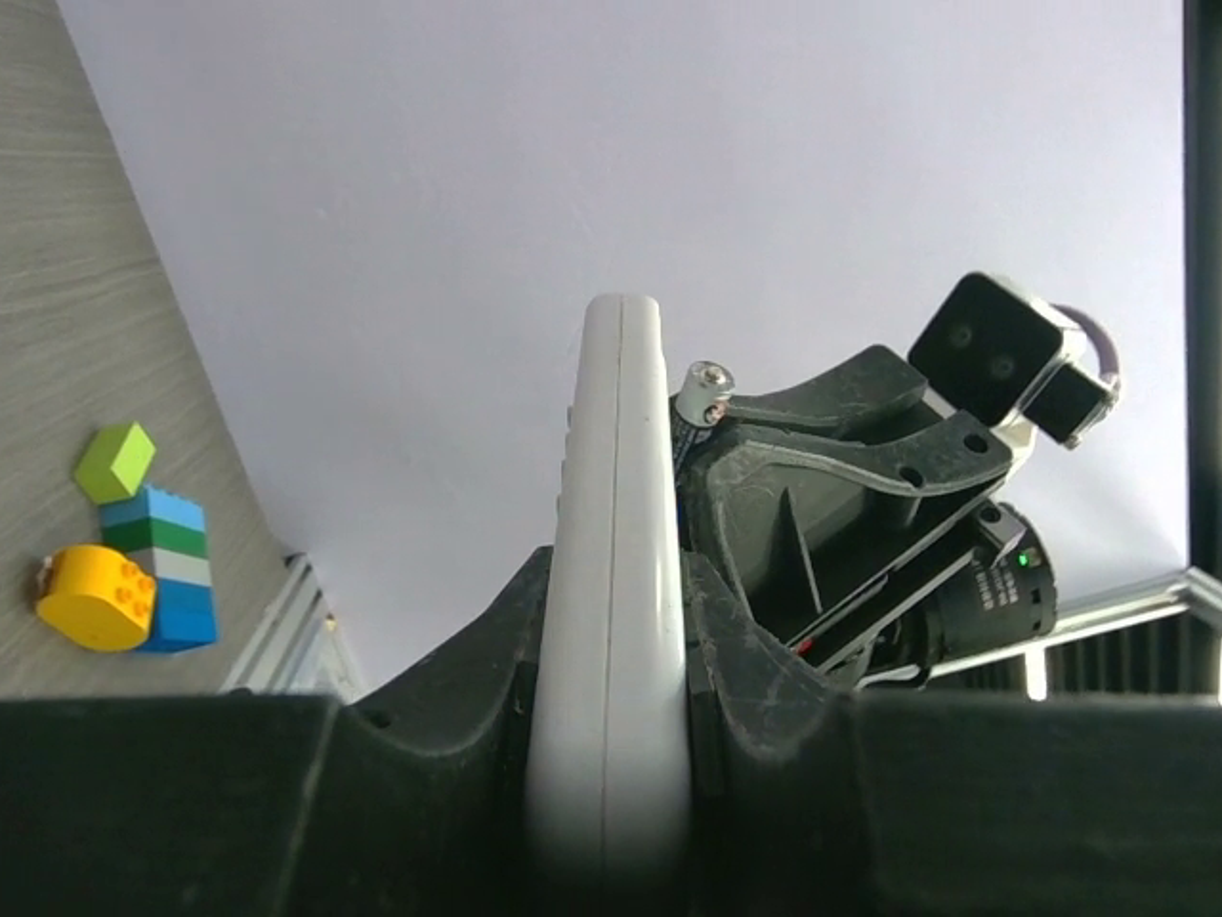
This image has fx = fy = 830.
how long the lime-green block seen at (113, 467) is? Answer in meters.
Roughly 0.055 meters at its longest.
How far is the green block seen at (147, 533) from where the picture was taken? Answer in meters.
Close to 0.510 meters.
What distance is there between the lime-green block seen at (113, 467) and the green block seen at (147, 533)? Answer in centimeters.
Just about 4.6 centimeters.
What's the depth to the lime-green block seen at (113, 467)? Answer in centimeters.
Depth: 50.1 centimeters.
